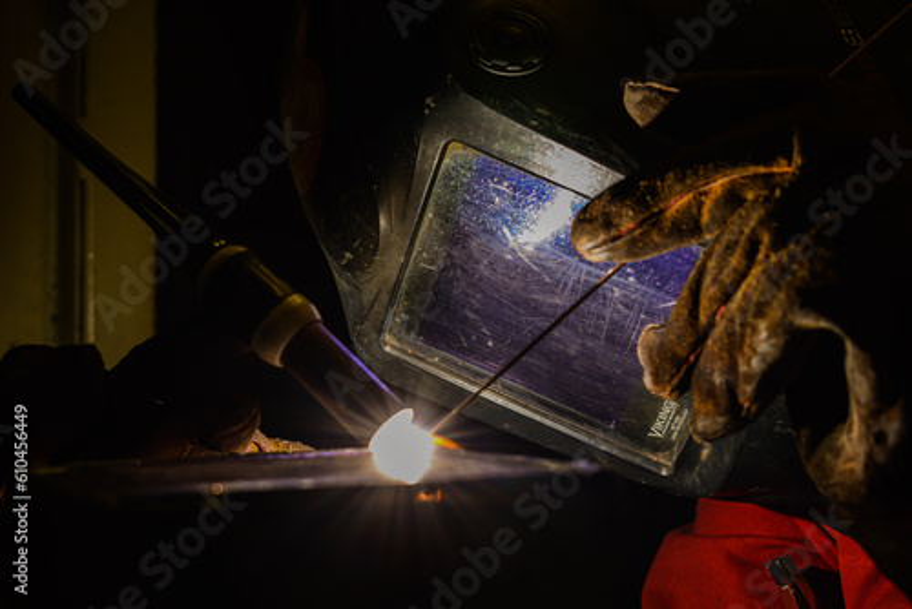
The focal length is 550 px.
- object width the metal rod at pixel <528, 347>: 0.3 centimeters
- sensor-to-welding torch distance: 21.4 centimeters
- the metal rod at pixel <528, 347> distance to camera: 22.1 centimeters
